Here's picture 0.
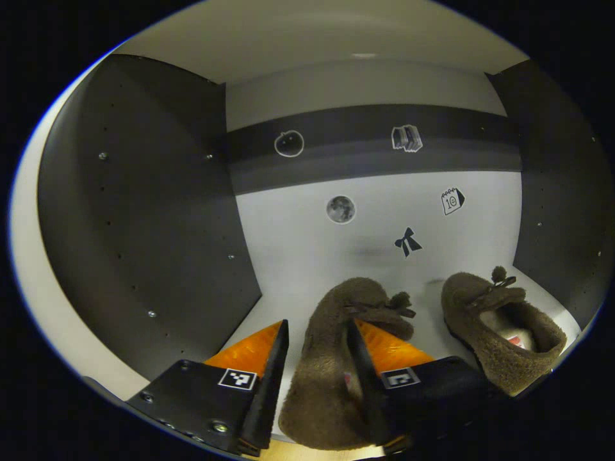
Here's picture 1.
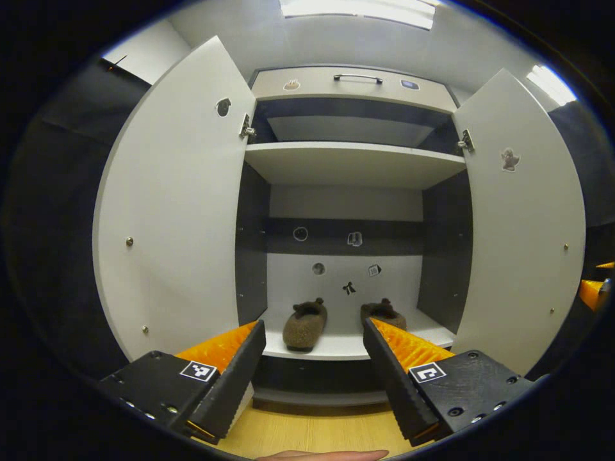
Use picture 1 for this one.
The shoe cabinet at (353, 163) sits 0.41 m from the camera.
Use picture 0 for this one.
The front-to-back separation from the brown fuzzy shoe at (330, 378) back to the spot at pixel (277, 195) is 0.19 m.
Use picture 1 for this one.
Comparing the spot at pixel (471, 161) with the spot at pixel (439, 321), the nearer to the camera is the spot at pixel (471, 161).
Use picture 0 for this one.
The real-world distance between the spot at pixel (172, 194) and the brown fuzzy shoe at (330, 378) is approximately 0.23 m.
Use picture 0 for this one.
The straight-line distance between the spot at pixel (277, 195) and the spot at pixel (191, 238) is 0.13 m.
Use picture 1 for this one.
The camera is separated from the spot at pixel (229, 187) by 0.32 m.
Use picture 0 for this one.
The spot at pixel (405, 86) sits 0.19 m from the camera.
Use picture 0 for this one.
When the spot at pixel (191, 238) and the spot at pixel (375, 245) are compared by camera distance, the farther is the spot at pixel (375, 245).
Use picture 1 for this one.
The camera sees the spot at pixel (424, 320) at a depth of 0.43 m.
